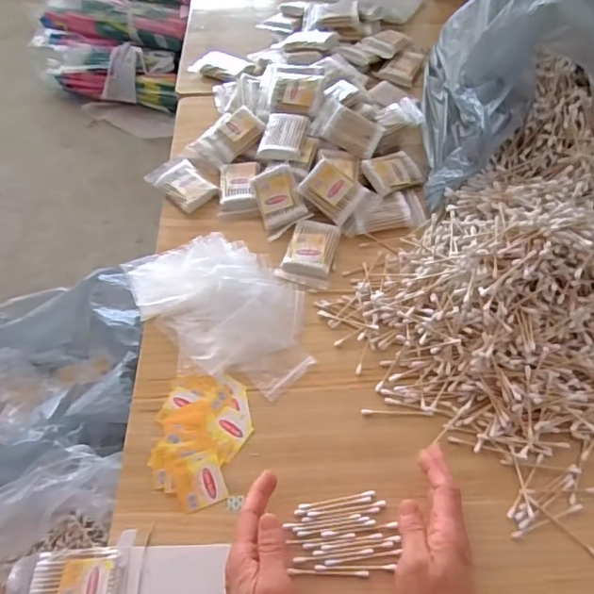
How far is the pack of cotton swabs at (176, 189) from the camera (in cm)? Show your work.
Edges: (162, 164), (204, 204)
True size ≈ 7.4 cm
Size in pixels = sqrt((204 - 162)^2 + (204 - 164)^2) = 58 px
Focal length ≈ 530 px
Depth = focal length * true size / size in pixels = 530 * 7.4 / 58 = 67.6 cm
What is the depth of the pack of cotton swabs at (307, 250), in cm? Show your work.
Edges: (315, 221), (299, 285)
True size ≈ 7.5 cm
Size in pixels = sqrt((315 - 299)^2 + (285 - 221)^2) = 66 px
Depth = focal length * true size / size in pixels = 530 * 7.5 / 66 = 60.2 cm
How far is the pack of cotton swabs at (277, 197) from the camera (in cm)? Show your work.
Edges: (266, 168), (289, 227)
True size ≈ 7.6 cm
Size in pixels = sqrt((289 - 266)^2 + (227 - 168)^2) = 63 px
Depth = focal length * true size / size in pixels = 530 * 7.6 / 63 = 63.9 cm
